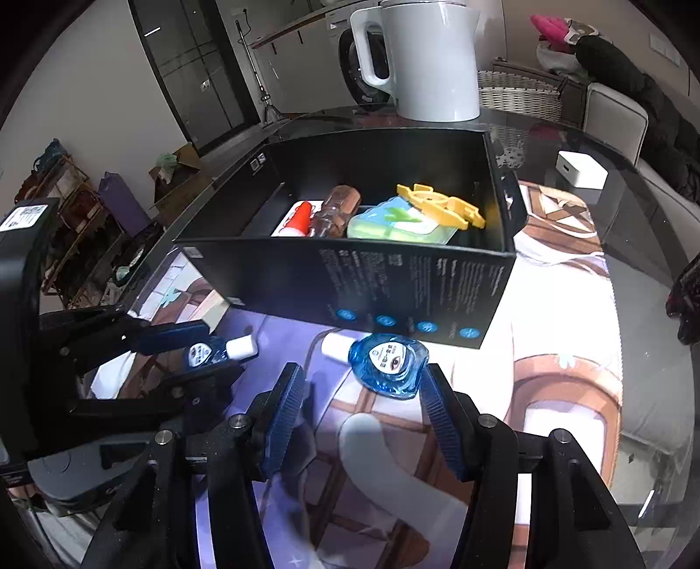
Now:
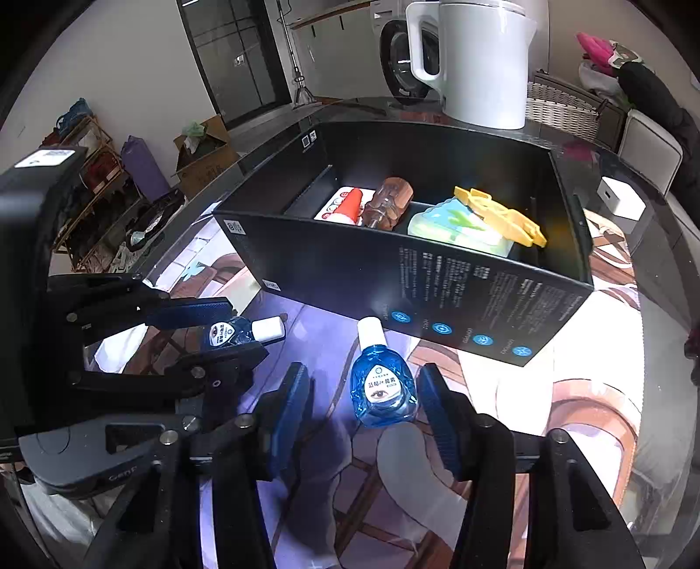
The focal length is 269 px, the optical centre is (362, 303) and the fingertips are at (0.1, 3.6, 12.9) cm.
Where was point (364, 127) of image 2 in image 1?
[308, 142]
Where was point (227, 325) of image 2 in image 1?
[204, 345]
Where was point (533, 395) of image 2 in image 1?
[493, 376]
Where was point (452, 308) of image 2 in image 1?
[386, 299]
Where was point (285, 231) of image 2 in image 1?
[241, 250]
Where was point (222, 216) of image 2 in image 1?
[183, 244]
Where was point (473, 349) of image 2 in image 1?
[422, 337]
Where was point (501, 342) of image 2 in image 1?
[445, 327]
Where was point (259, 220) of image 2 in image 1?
[217, 243]
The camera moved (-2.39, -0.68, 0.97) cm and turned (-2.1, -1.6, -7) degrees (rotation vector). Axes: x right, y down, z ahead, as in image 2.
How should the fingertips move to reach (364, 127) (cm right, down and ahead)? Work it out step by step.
In image 1: (308, 142)
Lens distortion: too large to triangulate
Estimated depth ≈ 16.5 cm
Right of the camera ≈ 0.1 cm
Down from the camera ≈ -12.8 cm
From the fingertips = (right, down, depth) - fingertips = (0.1, -12.8, 16.5) - (0.1, 3.6, 12.9) = (0.0, -16.4, 3.6) cm
Would closing now pinch that exact spot? no
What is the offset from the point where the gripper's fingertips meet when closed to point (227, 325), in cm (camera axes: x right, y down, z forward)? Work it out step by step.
In image 1: (204, 345)
Lens distortion: too large to triangulate
Estimated depth ≈ 14.7 cm
Right of the camera ≈ -8.1 cm
Down from the camera ≈ 1.3 cm
From the fingertips = (right, down, depth) - fingertips = (-8.1, 1.3, 14.7) - (0.1, 3.6, 12.9) = (-8.2, -2.3, 1.8) cm
Would closing now pinch that exact spot? no
